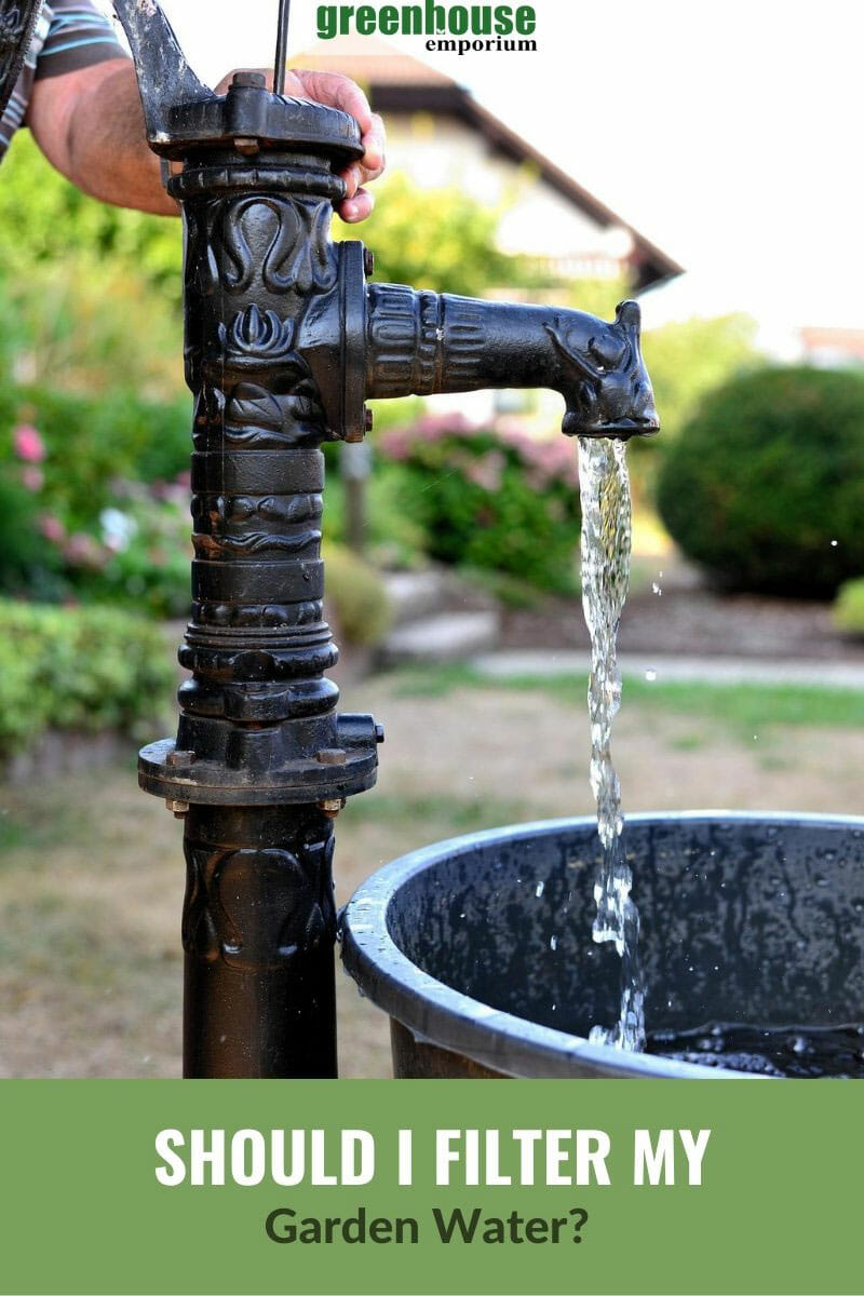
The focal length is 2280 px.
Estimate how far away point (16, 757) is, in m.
2.32
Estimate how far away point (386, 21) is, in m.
1.65
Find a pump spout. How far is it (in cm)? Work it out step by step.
Location: (511, 354)
Opposite edges: (365, 328), (650, 385)
Size in the image = √((650 − 365)² + (385 − 328)²) = 291 px
True size ≈ 20.0 cm
Distance = focal length × true size ÷ size in the image = 2280 × 20.0 ÷ 291 = 156.7 cm
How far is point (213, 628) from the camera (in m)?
1.57
